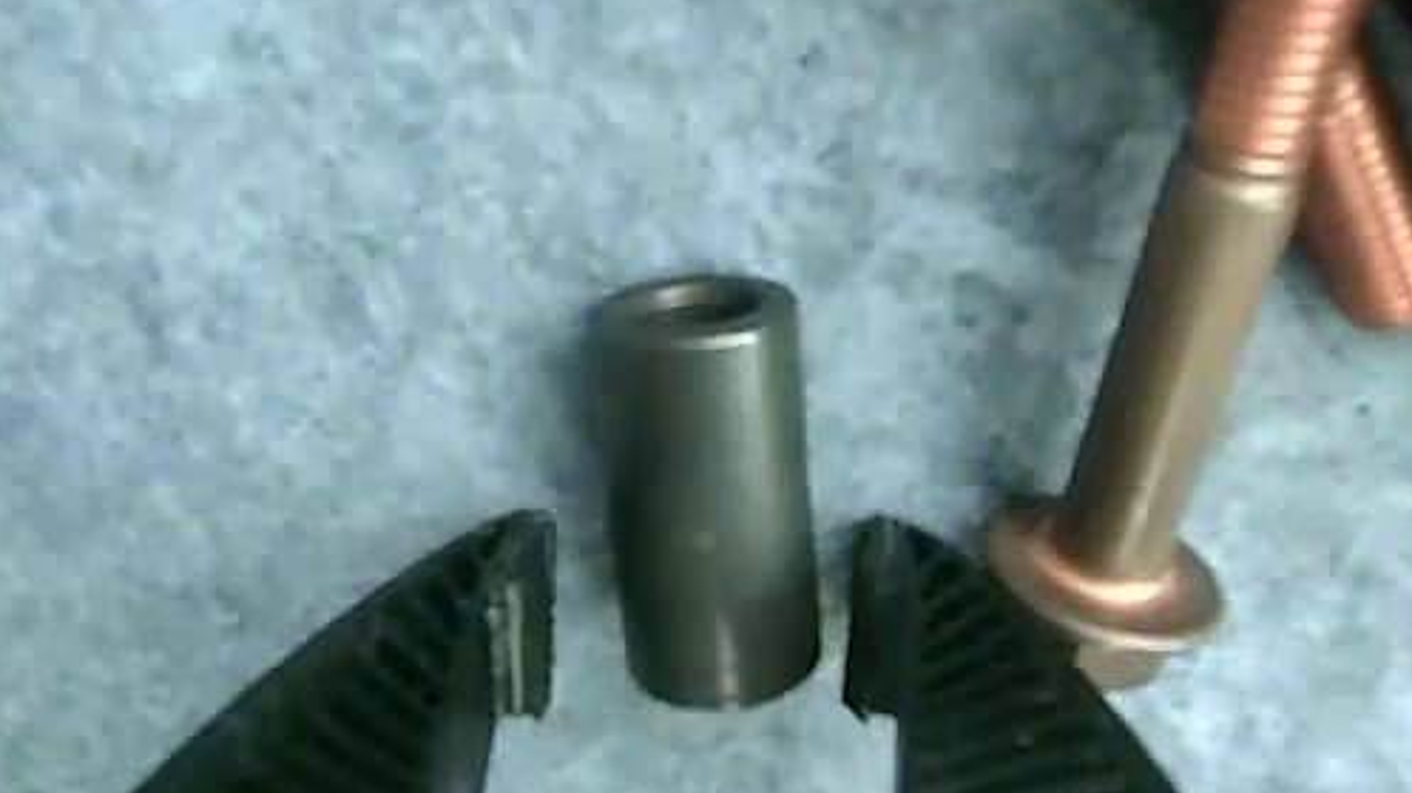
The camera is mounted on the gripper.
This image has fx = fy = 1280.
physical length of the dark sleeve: 1.5 in
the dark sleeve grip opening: 0.7 in
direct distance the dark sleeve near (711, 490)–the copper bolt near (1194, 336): 1.6 in
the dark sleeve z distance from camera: 4.1 in
